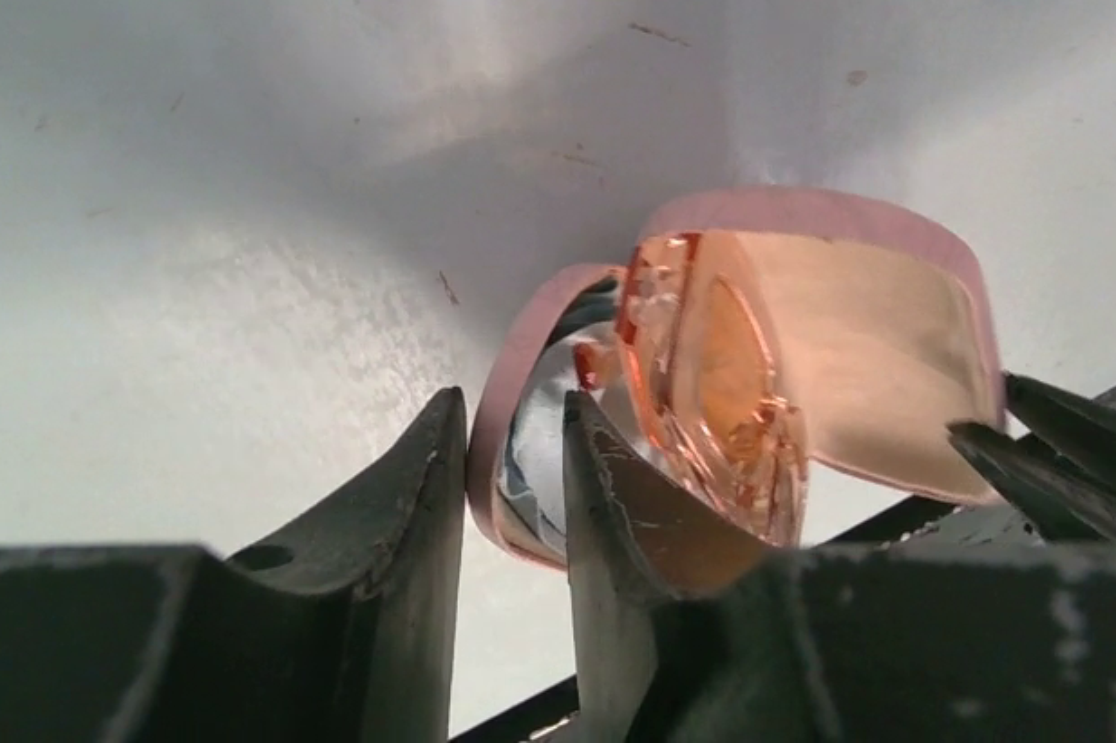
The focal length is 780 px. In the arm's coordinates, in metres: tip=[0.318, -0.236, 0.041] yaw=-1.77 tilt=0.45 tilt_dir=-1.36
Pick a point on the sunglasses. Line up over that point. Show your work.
Sunglasses: at (711, 389)
Going straight down, the gripper lands at: (515, 404)
Error right in the picture ≈ 0.047 m
Error up in the picture ≈ -0.015 m
Picture right, in the arm's axes = (cos(yaw), sin(yaw)) = (cos(-1.77), sin(-1.77)) = (-0.198, -0.980)
Picture up, in the arm's axes = (-sin(yaw), cos(yaw)) = (0.980, -0.198)
Move = error right × picture right + error up × picture up = 0.047 × (-0.198, -0.980) + (-0.015) × (0.980, -0.198) = (-0.024, -0.043) m
Goal = tip + move = (0.318, -0.236) + (-0.024, -0.043) = (0.294, -0.279) m
Length of the move = √((-0.024)² + (-0.043)²) = 0.049 m
Lined up before the move (within 0.02 m)? 0.049 ≥ 0.02, so no
